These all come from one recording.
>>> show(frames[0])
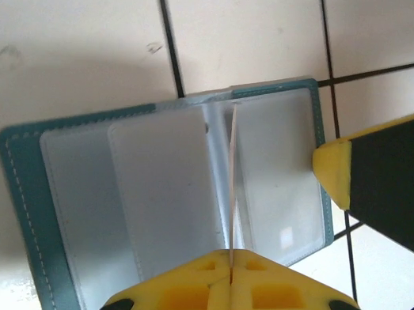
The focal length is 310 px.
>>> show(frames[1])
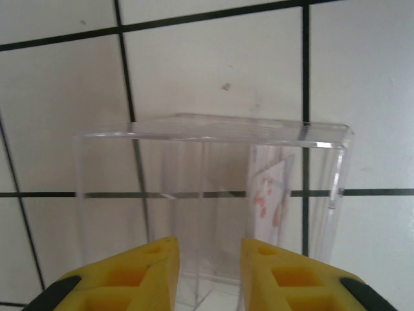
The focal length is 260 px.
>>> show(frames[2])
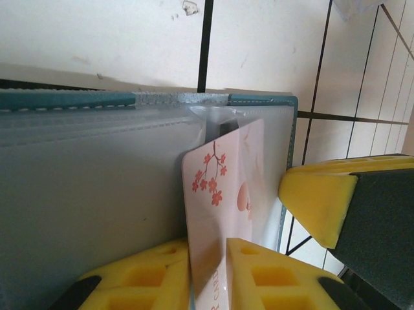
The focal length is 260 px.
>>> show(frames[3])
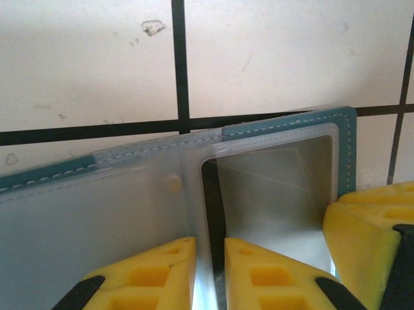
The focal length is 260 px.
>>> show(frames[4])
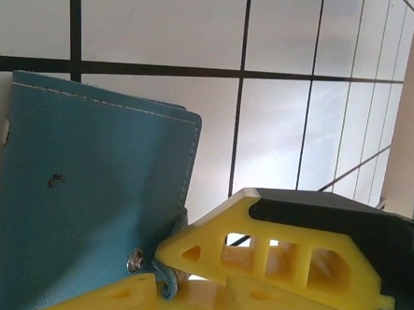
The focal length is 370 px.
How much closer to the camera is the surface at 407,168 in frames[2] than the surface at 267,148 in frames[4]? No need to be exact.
130 millimetres
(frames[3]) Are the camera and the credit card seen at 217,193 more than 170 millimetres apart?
no
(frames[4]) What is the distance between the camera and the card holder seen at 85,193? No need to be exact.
102 millimetres
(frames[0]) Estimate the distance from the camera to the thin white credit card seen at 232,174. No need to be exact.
153 millimetres
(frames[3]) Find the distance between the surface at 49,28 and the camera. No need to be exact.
69 millimetres
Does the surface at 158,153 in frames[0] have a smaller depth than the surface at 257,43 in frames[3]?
no
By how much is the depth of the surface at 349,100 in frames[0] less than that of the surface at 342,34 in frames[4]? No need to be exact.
110 millimetres
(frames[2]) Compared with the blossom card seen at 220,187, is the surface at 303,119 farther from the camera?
yes
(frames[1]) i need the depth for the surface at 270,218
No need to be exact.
128 millimetres
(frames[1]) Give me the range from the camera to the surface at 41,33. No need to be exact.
154 millimetres
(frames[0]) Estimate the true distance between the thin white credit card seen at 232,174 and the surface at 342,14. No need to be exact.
124 millimetres
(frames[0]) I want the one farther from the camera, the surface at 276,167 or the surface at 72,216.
the surface at 276,167
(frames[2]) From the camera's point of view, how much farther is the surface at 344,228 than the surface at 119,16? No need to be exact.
40 millimetres
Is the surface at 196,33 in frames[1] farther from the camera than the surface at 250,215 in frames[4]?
yes
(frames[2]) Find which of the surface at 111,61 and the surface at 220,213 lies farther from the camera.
the surface at 220,213
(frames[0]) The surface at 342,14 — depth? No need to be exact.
187 millimetres
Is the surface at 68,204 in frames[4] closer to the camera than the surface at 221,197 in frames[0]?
yes
